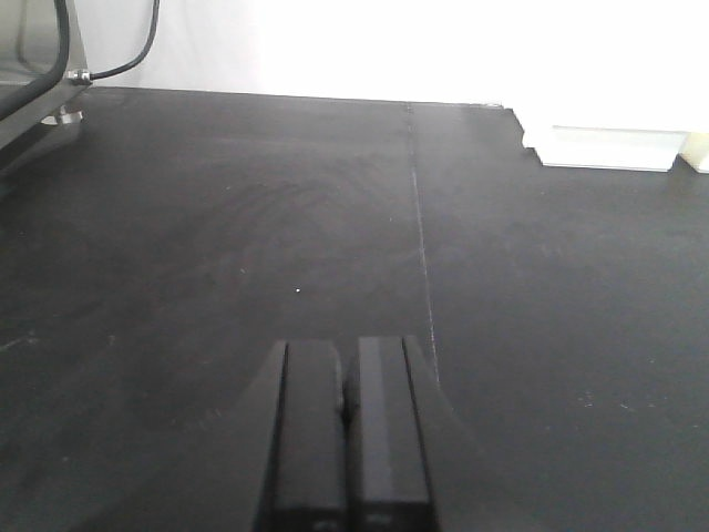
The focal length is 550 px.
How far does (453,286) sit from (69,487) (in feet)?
0.87

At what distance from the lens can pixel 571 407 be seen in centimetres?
30.6

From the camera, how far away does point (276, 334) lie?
0.35 meters

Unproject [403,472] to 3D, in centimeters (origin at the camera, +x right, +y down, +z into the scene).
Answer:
(0.8, 3.2, 7.6)

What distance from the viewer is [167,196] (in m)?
0.51

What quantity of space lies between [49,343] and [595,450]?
1.041 feet

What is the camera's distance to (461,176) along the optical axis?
55.7cm

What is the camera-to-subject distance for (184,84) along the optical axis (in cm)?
78.0

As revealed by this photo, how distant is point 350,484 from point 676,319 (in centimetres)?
37.2

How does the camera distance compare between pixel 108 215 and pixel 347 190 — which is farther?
pixel 347 190

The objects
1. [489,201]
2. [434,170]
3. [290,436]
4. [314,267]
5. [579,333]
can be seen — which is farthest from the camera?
[434,170]

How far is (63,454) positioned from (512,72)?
0.68 meters

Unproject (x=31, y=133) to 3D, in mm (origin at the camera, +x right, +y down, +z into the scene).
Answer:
(-355, -123, 627)

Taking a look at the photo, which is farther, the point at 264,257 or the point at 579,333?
the point at 264,257

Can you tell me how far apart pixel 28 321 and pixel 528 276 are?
34.7cm

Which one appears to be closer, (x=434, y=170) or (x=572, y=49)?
(x=434, y=170)

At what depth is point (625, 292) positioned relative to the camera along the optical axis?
39.9 centimetres

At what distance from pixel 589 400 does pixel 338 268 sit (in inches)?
7.44

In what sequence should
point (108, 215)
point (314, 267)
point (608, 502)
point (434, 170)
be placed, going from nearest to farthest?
point (608, 502)
point (314, 267)
point (108, 215)
point (434, 170)

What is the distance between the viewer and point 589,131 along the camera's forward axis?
545 millimetres

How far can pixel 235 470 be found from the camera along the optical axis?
2.85 inches

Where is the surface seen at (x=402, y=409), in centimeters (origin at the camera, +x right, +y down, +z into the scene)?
(1.0, 2.7, 8.9)

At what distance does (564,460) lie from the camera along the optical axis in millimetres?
278
